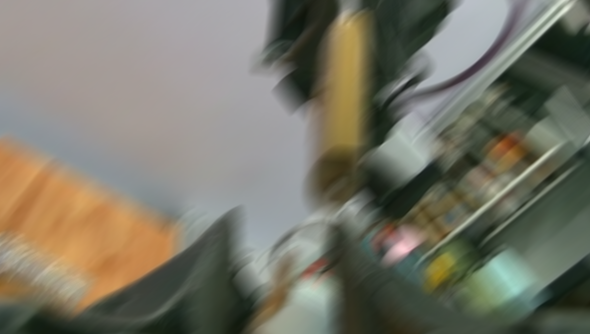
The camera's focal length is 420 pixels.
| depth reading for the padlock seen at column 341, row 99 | 12cm. |
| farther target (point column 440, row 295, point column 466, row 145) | Point column 466, row 145. |
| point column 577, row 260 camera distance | 385cm. |
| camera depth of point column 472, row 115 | 527cm. |
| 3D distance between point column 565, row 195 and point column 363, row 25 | 490cm. |
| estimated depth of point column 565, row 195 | 422cm. |
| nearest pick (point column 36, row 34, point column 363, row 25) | Point column 363, row 25. |
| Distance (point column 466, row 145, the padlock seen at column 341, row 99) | 535cm. |
